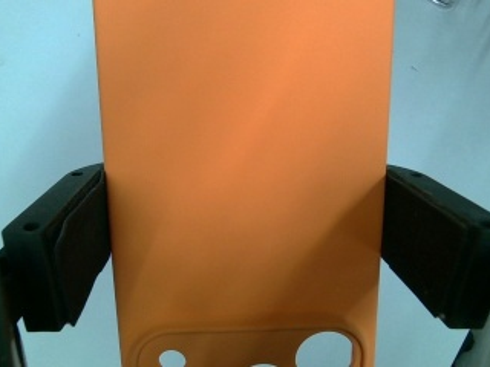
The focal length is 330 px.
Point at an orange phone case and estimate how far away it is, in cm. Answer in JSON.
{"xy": [245, 81], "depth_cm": 8.0}
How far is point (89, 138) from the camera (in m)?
0.213
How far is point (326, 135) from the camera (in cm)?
8.2
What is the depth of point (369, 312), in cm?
9.0
